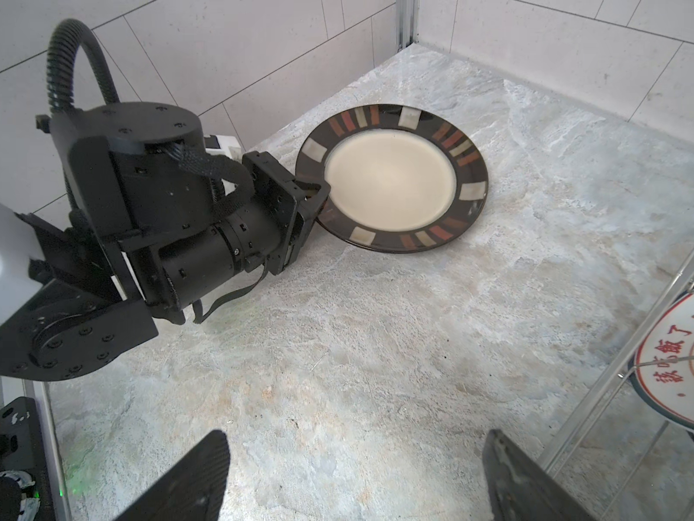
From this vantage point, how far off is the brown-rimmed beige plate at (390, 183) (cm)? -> ~37.6 cm
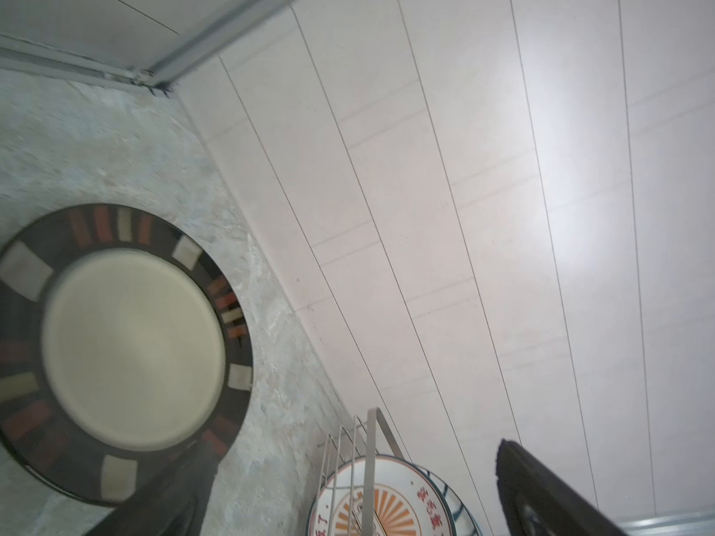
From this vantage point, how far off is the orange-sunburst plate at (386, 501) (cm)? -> ~38.2 cm
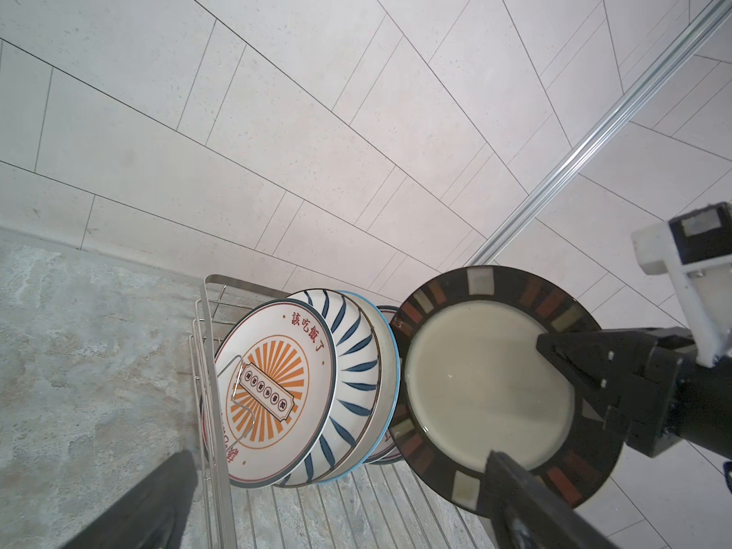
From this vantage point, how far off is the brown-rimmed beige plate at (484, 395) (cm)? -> ~32.3 cm
